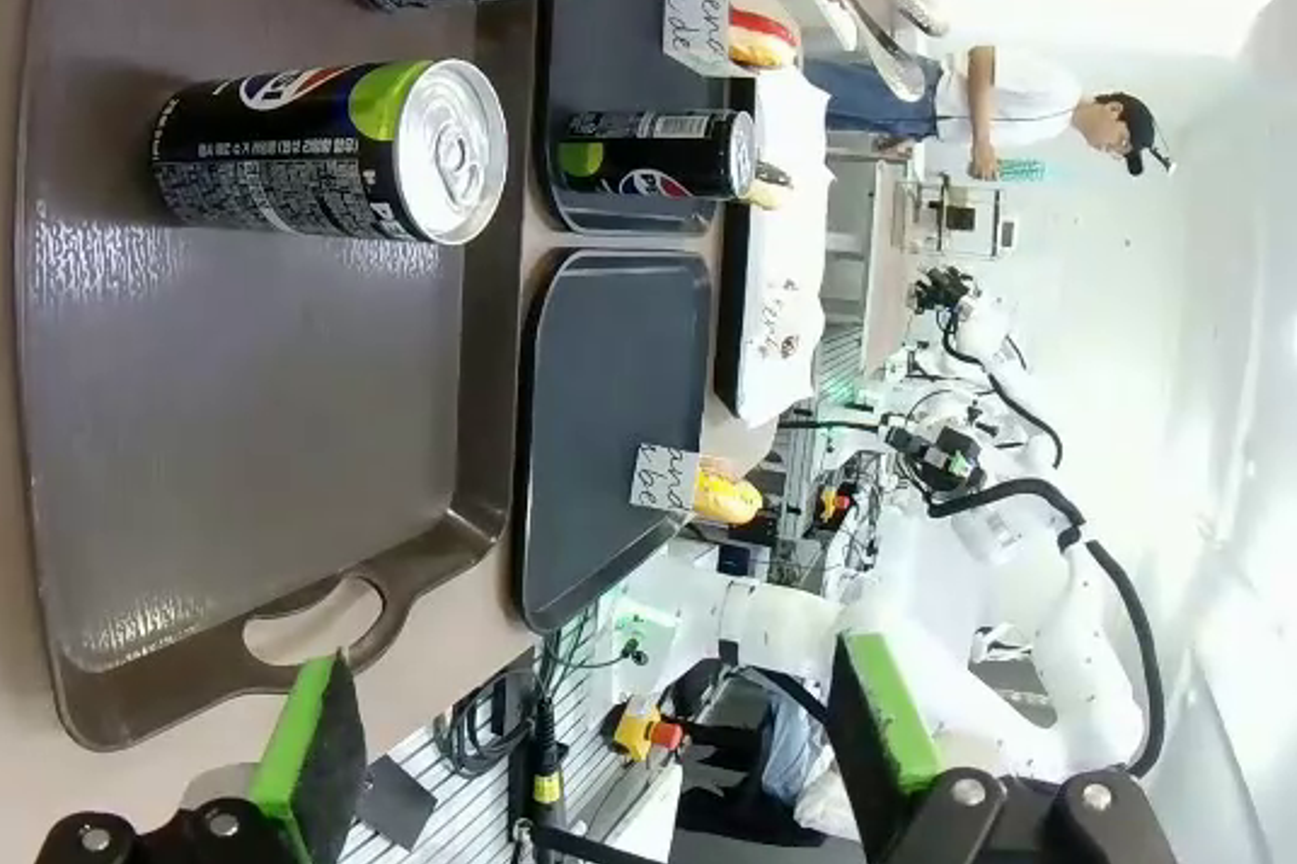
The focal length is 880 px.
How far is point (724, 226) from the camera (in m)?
0.859
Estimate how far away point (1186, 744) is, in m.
3.099
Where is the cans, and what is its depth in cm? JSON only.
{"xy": [337, 156], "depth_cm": 22.4}
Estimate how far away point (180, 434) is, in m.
0.309
